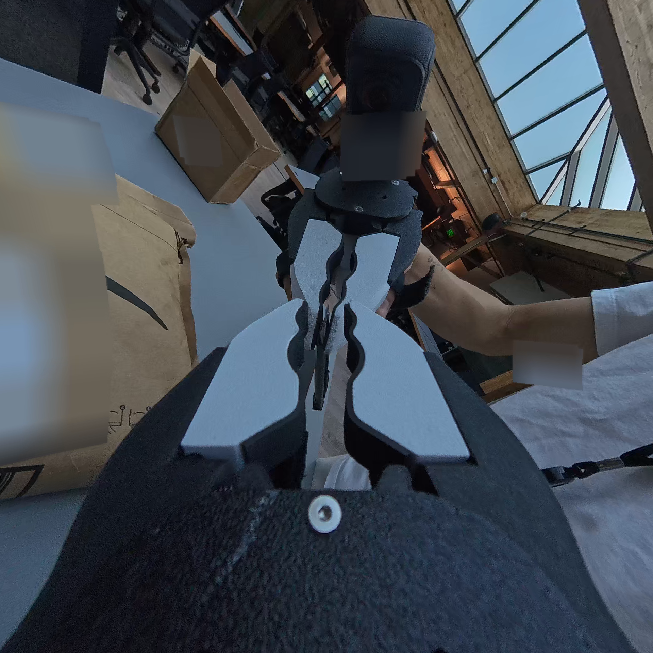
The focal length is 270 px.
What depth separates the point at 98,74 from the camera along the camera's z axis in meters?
0.554

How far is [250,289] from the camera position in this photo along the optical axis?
1.989ft

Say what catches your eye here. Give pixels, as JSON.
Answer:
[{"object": "cardboard box", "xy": [212, 141]}]

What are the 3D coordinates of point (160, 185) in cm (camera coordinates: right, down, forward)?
(-32.6, -27.6, 53.6)

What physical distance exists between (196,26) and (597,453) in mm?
3366

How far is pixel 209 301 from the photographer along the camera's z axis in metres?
0.478

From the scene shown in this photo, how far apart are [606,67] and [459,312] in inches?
122.66

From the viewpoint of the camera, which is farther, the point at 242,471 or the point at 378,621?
the point at 242,471

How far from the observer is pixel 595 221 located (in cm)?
446.4

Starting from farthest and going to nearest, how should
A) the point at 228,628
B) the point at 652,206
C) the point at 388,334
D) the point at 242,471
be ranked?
the point at 652,206
the point at 388,334
the point at 242,471
the point at 228,628

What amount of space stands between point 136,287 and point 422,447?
0.328 m

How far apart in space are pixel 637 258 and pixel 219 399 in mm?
5053

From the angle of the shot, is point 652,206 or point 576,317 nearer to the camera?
point 576,317

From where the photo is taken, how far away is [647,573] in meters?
0.178

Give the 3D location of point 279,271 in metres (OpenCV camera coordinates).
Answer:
(-0.037, -0.044, 0.218)

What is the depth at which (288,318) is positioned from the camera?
0.108 m

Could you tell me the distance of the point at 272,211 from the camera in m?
2.205

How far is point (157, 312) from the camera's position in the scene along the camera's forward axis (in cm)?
30.1
